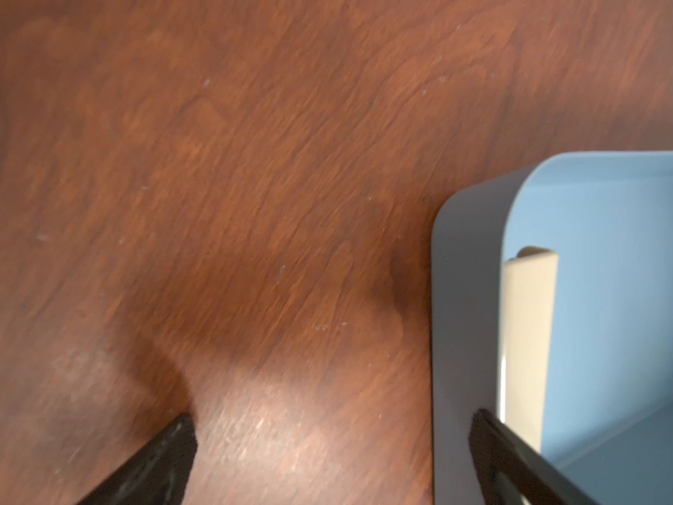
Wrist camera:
camera-to-pixel [91, 83] distance - 7.9 centimeters
farther of pixel [424, 490] and pixel [298, 214] - pixel [424, 490]
pixel [91, 83]–pixel [208, 166] distance - 3.5 centimeters
pixel [250, 35] camera distance - 9.1 centimeters
pixel [208, 166] range from camera - 9.1 centimeters
pixel [281, 89] observed depth - 9.6 centimeters
pixel [483, 319] depth (from camera) - 9.3 centimeters
